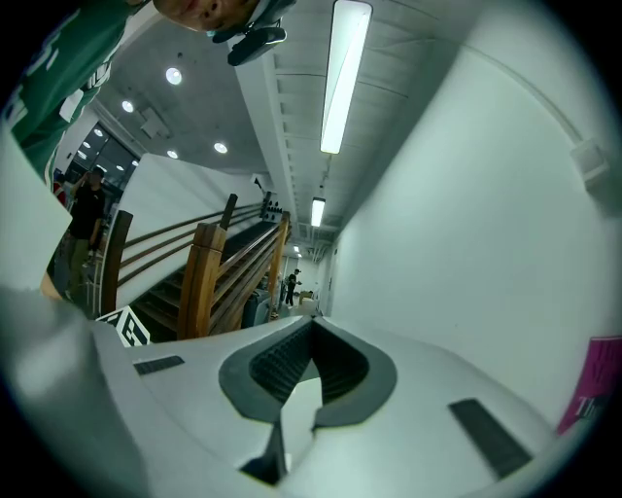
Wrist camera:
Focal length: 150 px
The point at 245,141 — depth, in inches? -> Close to 117.2 inches.
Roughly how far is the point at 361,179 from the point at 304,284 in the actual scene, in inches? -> About 129.8 inches apart.
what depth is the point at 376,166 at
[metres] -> I'd estimate 1.497 metres.
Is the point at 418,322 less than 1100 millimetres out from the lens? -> Yes.
